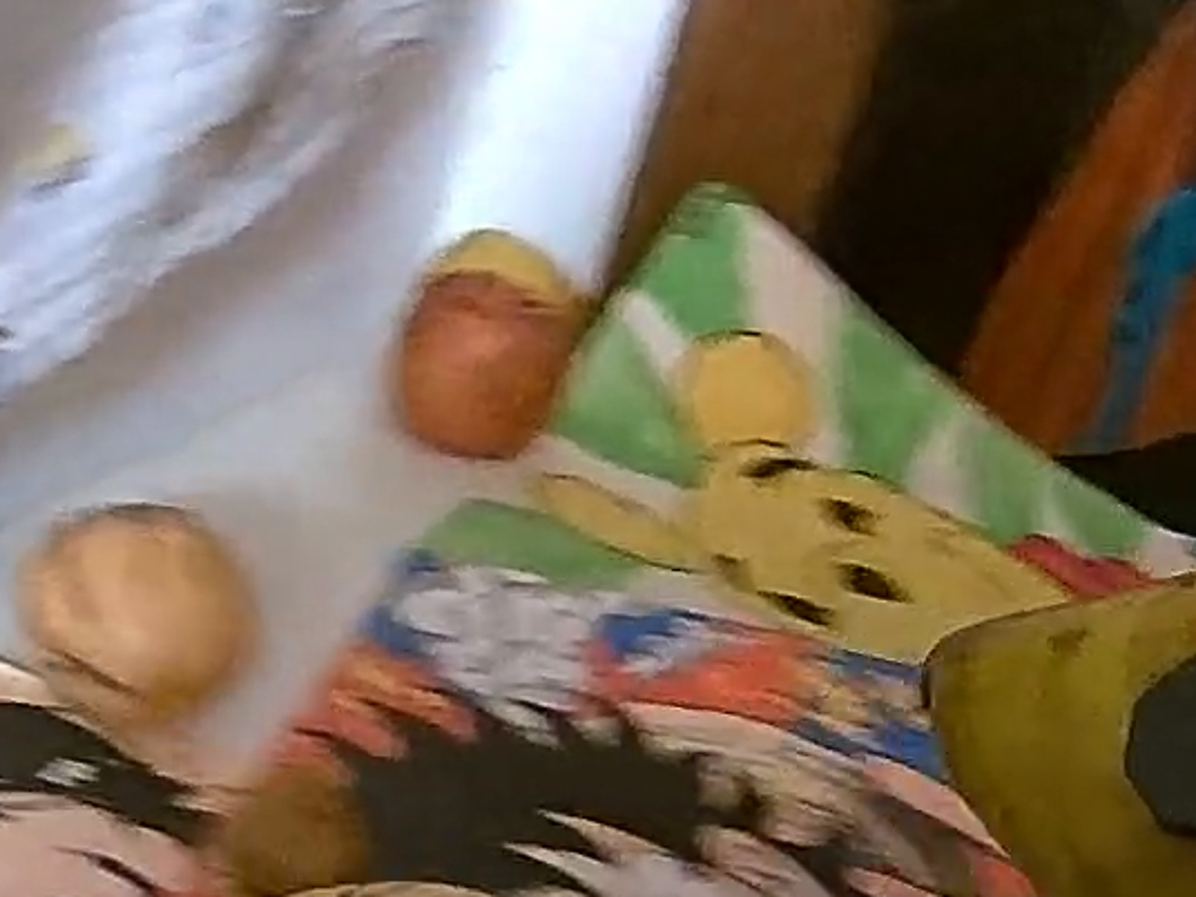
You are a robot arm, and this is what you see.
Input: If the red apple and the striped round fruit at (137,605) swapped places, which way would the striped round fruit at (137,605) have to move across the image, right or left? Answer in JSON.
Output: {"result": "right"}
Input: Taking x as the pixel column, increasing rightward, which object would argmax over x return: the red apple or the small brown fruit at (297,835)? Answer in JSON.
Output: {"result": "the red apple"}
Input: If this picture were projected onto a translucent screen, which side would the striped round fruit at (137,605) be on for someone watching from behind it: right or left? Answer in JSON.
Output: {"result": "right"}
Input: Starting at the camera, which would the arm touch after the longer straight move, the small brown fruit at (297,835) or the red apple? Answer in JSON.
Output: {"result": "the red apple"}
Input: Were both items moved onto the same ray from the camera without changing their distances, which would be the occluded one, the red apple or the striped round fruit at (137,605)? Answer in JSON.
Output: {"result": "the red apple"}
